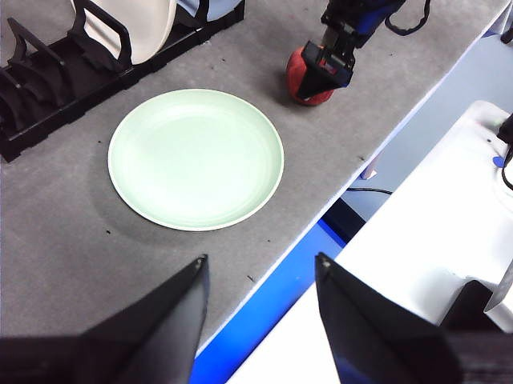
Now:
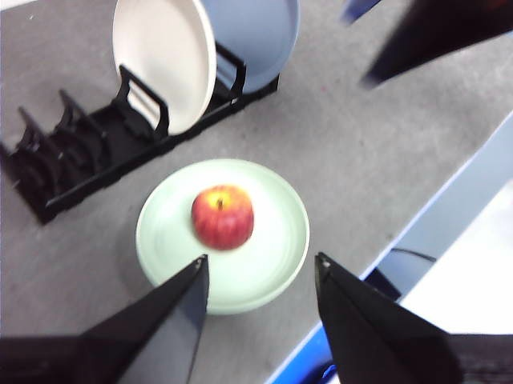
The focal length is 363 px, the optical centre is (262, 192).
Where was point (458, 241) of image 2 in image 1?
[426, 160]
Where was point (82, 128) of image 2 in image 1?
[39, 62]
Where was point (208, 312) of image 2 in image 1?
[188, 236]
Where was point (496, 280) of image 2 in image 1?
[461, 193]
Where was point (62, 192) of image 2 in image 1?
[24, 128]
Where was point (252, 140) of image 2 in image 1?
[221, 70]
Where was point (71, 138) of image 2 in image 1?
[28, 72]
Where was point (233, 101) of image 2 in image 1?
[198, 30]
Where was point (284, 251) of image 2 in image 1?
[260, 176]
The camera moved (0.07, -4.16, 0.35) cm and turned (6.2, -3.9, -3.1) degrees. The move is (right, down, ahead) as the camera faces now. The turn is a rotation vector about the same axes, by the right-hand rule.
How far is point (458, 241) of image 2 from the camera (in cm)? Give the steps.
In image 1: (426, 160)
Lens distortion: small
With the camera's turn undone = (426, 160) rotated by (-6.2, 3.9, 3.1) degrees = (457, 209)
Disparity in y = 209 − 241 = -32 px
Pixels from centre = 209 − 192 = 17 px
Depth = (focal length × move down − pixels from centre × move ahead) ÷ disparity = (363 × (-4.16) − 17 × 0.35) ÷ (-32) = (-1510.08 − 5.95) ÷ (-32) = -1516.03 ÷ (-32) = 47.4 cm
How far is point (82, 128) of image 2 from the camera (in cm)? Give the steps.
In image 1: (39, 62)
Lens distortion: small
With the camera's turn undone = (39, 62) rotated by (-6.2, 3.9, 3.1) degrees = (84, 98)
Disparity in y = 98 − 128 = -30 px
Pixels from centre = 98 − 192 = -94 px
Depth = (focal length × move down − pixels from centre × move ahead) ÷ disparity = (363 × (-4.16) − (-94) × 0.35) ÷ (-30) = (-1510.08 − (-32.9)) ÷ (-30) = -1477.18 ÷ (-30) = 49.2 cm
